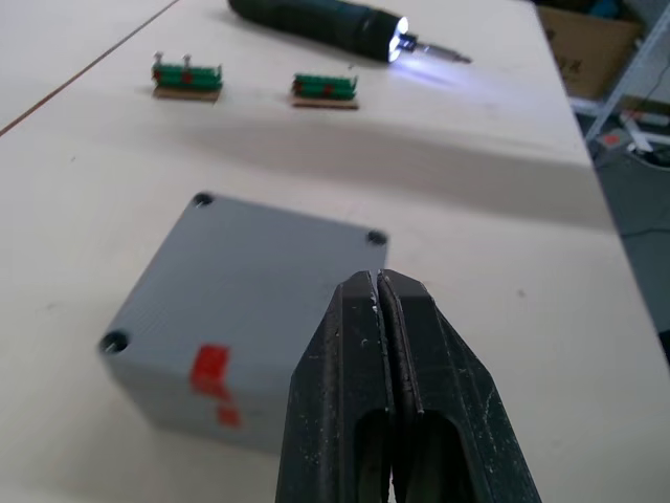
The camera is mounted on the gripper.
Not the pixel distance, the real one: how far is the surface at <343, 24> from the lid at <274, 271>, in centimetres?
28.5 cm
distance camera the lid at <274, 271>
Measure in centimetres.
13.7 cm
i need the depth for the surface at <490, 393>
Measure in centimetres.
6.2 cm
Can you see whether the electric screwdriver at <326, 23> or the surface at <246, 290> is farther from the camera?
the electric screwdriver at <326, 23>
